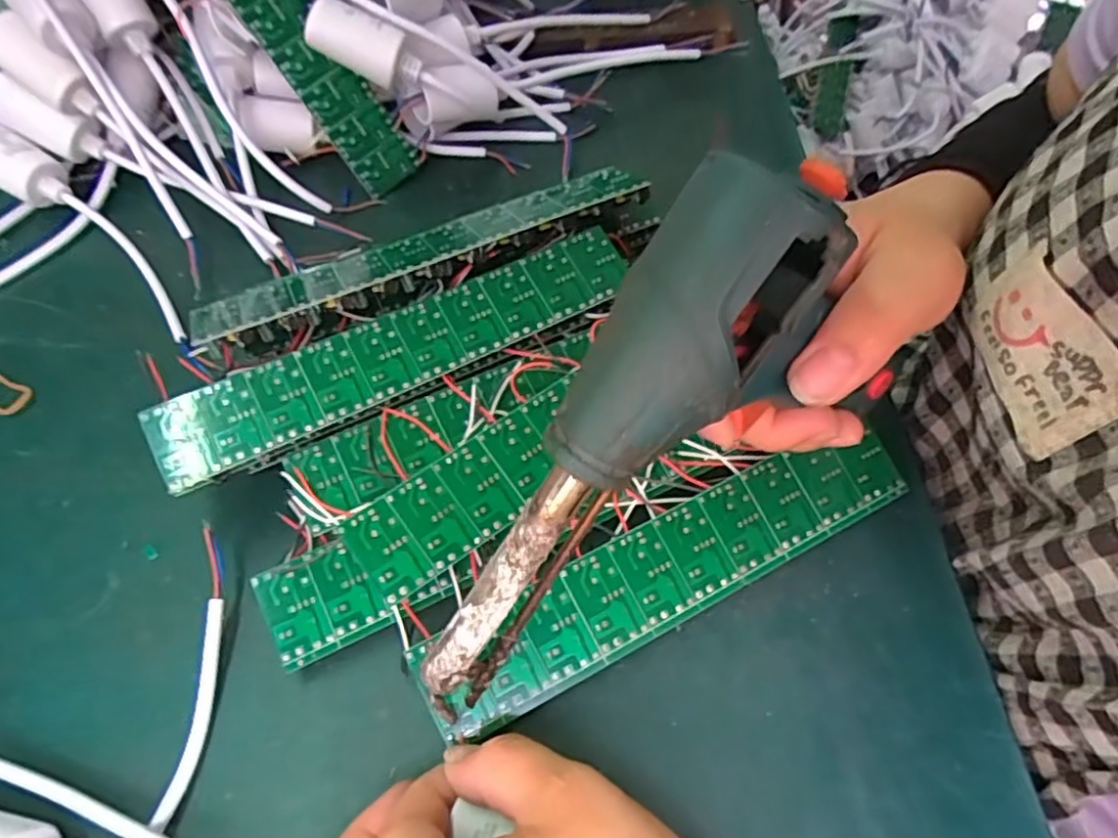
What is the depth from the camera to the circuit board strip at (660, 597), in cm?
25.3
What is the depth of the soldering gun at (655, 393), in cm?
18.2
